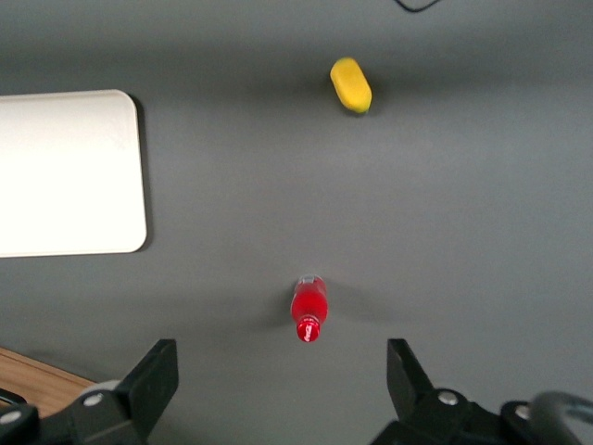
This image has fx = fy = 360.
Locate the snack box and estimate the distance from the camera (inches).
Not found.
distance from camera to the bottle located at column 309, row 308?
Roughly 19.0in.
